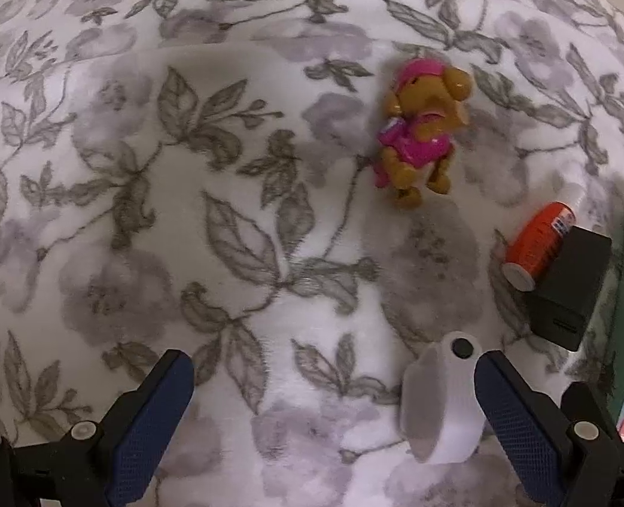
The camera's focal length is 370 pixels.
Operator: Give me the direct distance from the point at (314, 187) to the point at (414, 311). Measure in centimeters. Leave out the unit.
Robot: 8.0
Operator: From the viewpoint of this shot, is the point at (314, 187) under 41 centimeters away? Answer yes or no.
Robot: Yes
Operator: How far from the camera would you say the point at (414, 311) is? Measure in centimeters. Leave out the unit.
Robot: 17.4
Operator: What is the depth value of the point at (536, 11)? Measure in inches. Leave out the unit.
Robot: 8.4
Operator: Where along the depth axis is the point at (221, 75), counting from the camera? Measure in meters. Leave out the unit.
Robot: 0.197
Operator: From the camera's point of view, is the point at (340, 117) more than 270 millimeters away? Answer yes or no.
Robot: No
